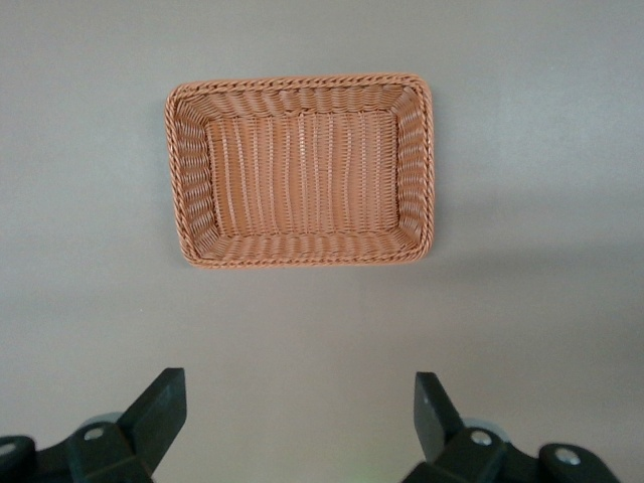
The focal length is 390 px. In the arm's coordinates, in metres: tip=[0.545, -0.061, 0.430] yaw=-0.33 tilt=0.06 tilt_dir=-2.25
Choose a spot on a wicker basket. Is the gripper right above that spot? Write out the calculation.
Wicker basket: at (296, 170)
Where the gripper would land: (323, 251)
Gap right in the picture ≈ -0.038 m
Gap up in the picture ≈ 0.114 m
Picture right, in the arm's axes = (cos(yaw), sin(yaw)) = (cos(-0.33), sin(-0.33)) = (0.946, -0.324)
Picture up, in the arm's axes = (-sin(yaw), cos(yaw)) = (0.324, 0.946)
Move = gap right × picture right + gap up × picture up = -0.038 × (0.946, -0.324) + 0.114 × (0.324, 0.946) = (0.001, 0.120) m
Target = tip + move = (0.545, -0.061) + (0.001, 0.120) = (0.546, 0.059) m
Distance to move = √(0.001² + 0.120²) = 0.120 m
Lined up (within 0.02 m)? 0.120 ≥ 0.02, so no
